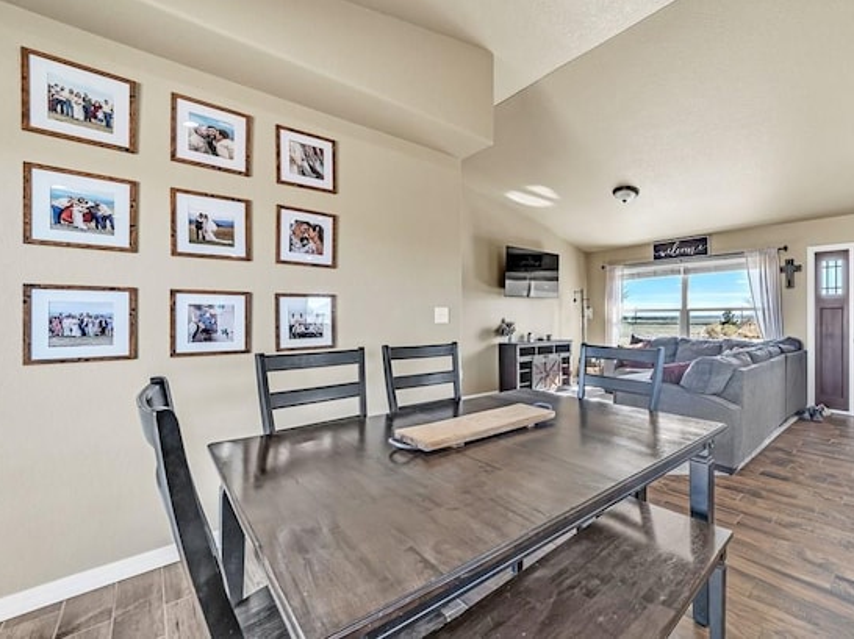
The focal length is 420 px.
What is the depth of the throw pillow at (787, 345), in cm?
496.5
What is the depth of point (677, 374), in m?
3.66
